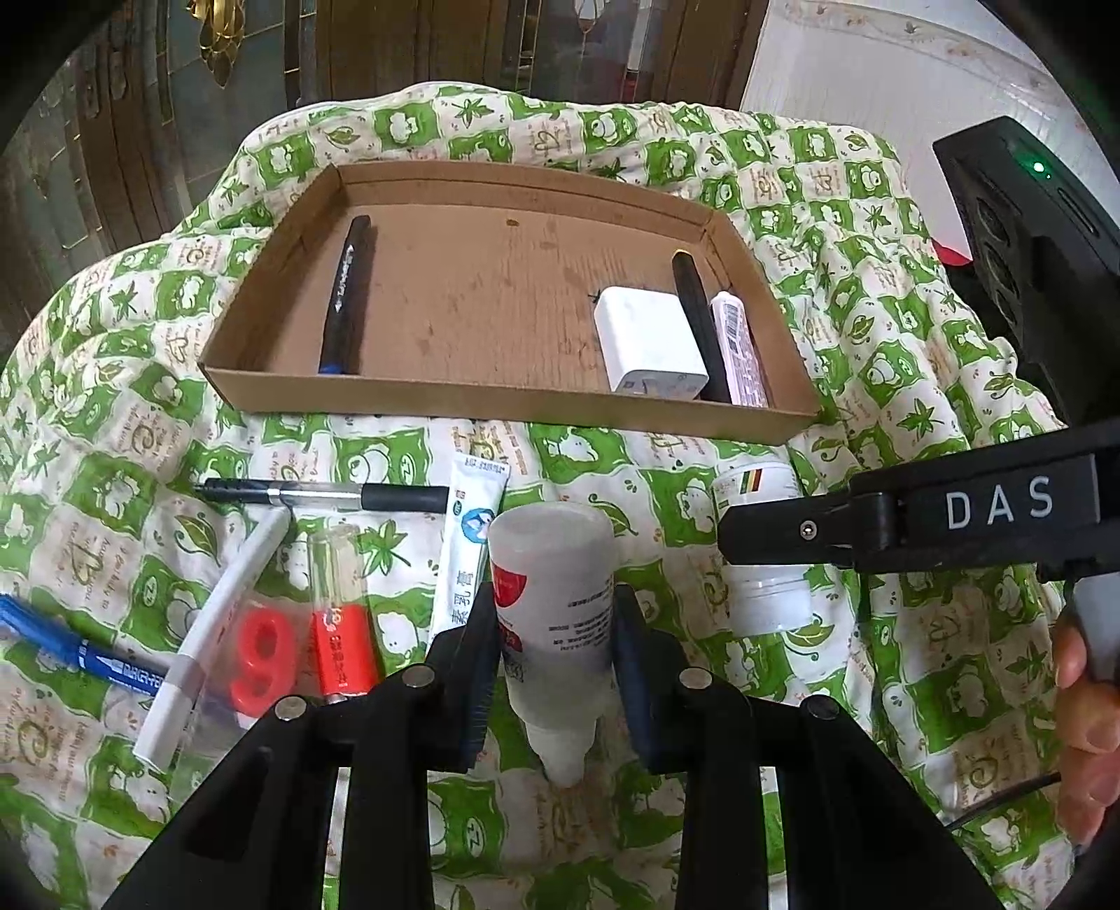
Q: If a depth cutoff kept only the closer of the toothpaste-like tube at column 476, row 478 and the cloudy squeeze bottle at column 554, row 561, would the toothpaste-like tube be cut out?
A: yes
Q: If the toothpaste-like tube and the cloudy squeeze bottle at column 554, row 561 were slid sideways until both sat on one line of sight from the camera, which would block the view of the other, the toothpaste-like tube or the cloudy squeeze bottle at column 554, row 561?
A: the cloudy squeeze bottle
